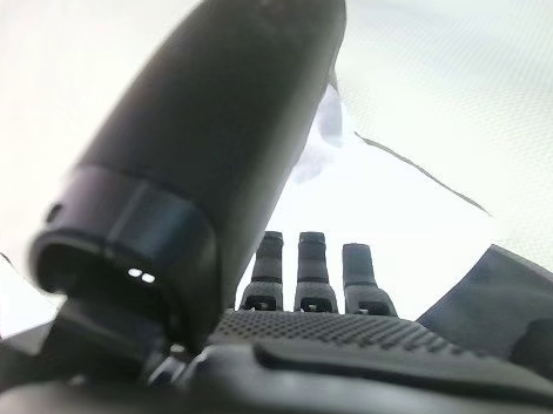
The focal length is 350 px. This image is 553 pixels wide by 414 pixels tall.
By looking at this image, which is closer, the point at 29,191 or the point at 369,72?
the point at 369,72

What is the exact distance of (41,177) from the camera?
0.536 meters

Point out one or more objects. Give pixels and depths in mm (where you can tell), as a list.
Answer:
- dark garment [541,326]
- white cloth [458,115]: 265 mm

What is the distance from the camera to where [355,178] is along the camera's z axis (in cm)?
27.9

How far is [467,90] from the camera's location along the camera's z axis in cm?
26.8

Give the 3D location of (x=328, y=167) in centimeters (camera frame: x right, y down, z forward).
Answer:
(3.9, -3.0, 28.0)

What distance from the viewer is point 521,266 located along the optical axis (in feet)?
0.795

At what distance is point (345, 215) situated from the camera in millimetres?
277

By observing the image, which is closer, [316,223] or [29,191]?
[316,223]

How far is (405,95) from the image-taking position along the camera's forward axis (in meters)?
0.280

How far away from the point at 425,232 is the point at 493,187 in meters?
0.051

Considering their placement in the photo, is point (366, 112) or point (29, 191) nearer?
point (366, 112)

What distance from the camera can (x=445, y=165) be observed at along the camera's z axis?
26.4 centimetres

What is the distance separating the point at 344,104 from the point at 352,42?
54 mm

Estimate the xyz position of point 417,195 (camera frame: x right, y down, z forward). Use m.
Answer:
(0.100, -0.008, 0.267)

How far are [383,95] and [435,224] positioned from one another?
10.5 centimetres

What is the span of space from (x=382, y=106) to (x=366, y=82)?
0.024 m

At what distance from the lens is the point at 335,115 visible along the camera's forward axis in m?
0.291
